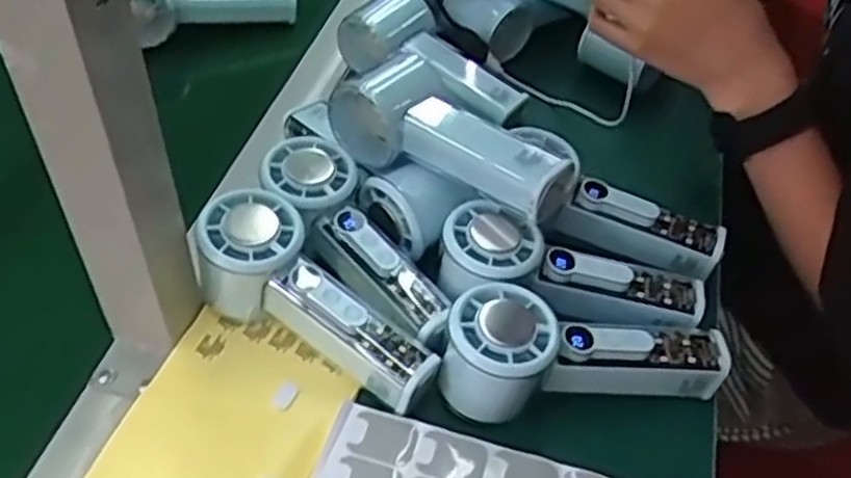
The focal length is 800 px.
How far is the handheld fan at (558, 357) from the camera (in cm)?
43.2
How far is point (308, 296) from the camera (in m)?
0.422
